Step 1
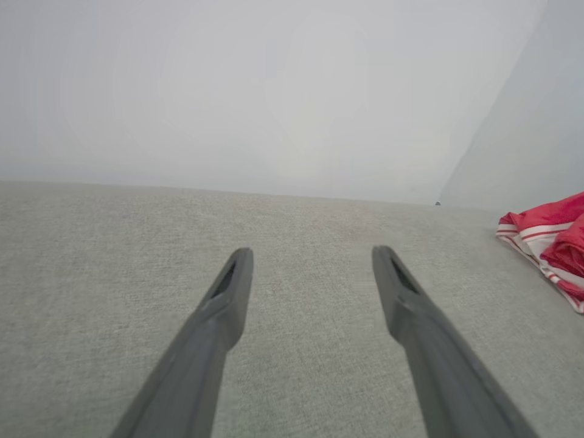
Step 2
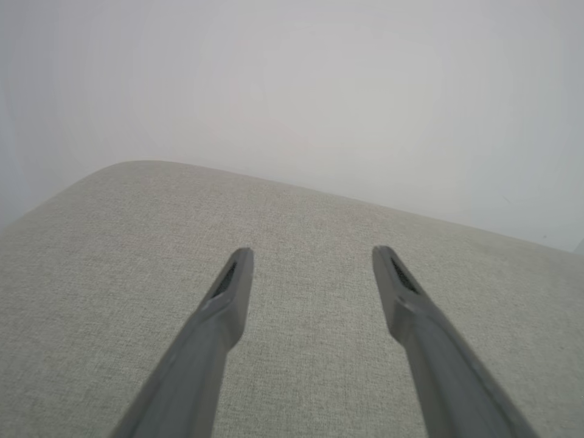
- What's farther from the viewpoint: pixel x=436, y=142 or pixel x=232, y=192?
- Pixel x=436, y=142.
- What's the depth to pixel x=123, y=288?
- Approximately 25.8 cm.
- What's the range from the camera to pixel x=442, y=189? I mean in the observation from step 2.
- That's 64.8 cm.
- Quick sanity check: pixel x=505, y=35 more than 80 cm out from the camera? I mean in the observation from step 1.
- Nope
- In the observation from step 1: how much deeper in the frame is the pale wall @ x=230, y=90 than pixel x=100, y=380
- The pale wall @ x=230, y=90 is 29.2 cm farther back.
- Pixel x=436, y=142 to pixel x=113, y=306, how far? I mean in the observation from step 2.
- I'd say 60.7 cm.
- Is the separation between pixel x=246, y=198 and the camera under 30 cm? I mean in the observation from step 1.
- Nope
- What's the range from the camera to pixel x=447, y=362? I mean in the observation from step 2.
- Approximately 6.2 cm.
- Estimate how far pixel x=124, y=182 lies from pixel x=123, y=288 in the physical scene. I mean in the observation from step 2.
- Close to 21.2 cm.
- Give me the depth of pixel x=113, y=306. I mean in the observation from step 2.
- Roughly 24.1 cm from the viewpoint.
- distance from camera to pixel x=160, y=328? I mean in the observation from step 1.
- Around 18.9 cm.
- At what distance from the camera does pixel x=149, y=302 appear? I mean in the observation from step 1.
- Around 20.3 cm.
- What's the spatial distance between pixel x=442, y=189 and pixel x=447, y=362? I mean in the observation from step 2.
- Estimated: 66.8 cm.
